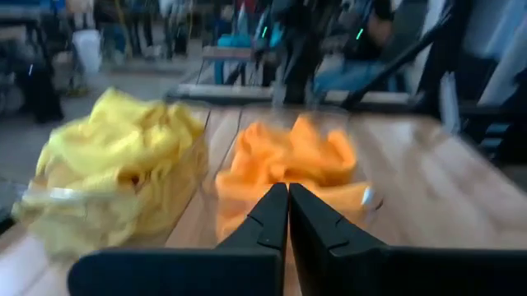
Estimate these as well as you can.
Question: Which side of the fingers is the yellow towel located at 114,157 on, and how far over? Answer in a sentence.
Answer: The side-to-side move that centers the gripper on the yellow towel located at 114,157 is 164 millimeters to the left.

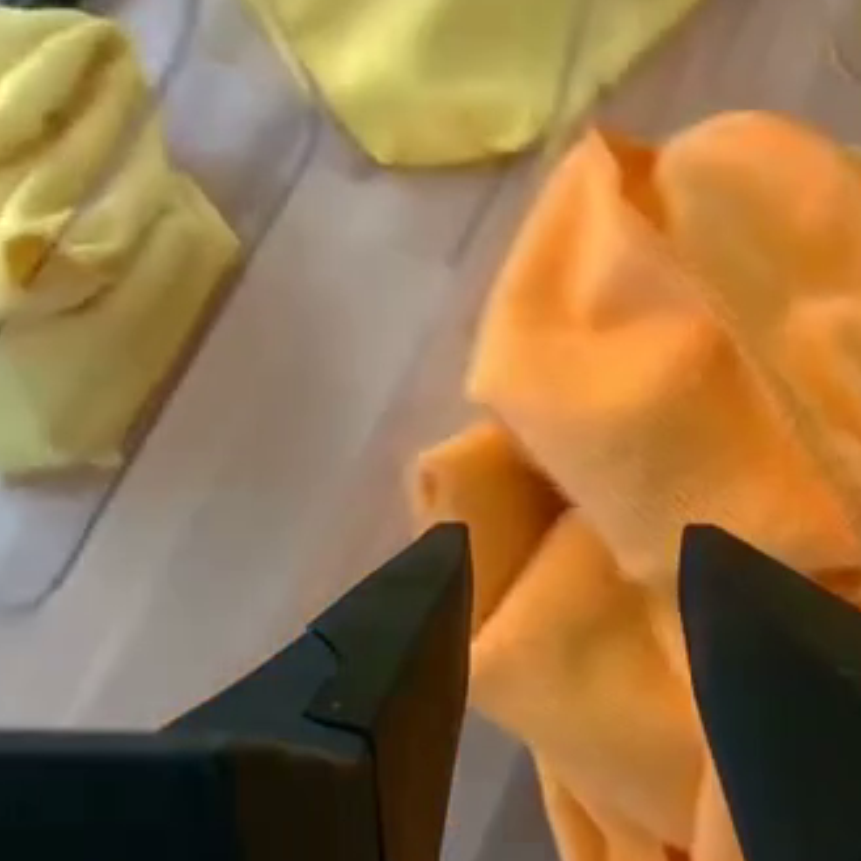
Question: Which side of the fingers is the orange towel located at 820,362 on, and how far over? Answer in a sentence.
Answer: The side-to-side move that centers the gripper on the orange towel located at 820,362 is 53 millimeters to the right.

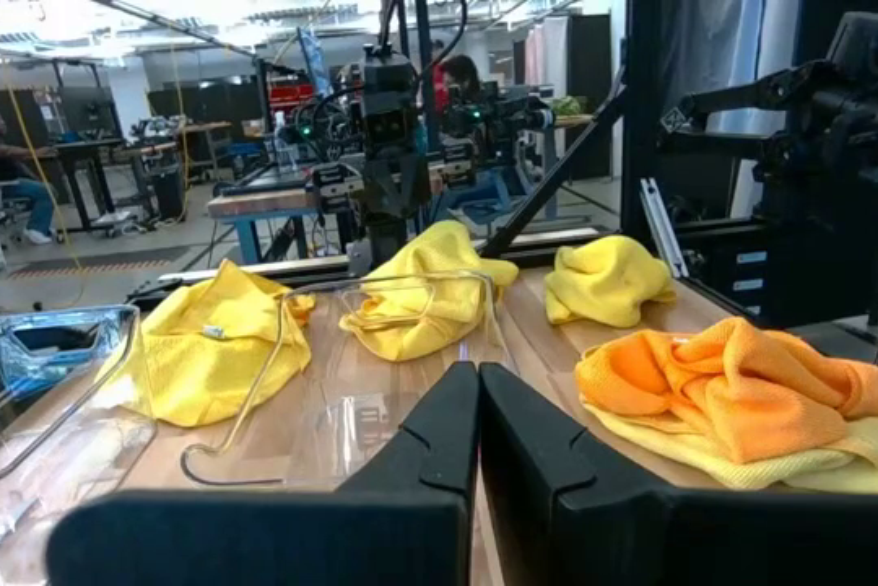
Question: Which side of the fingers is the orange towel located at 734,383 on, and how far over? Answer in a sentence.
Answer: The side-to-side move that centers the gripper on the orange towel located at 734,383 is 176 millimeters to the right.

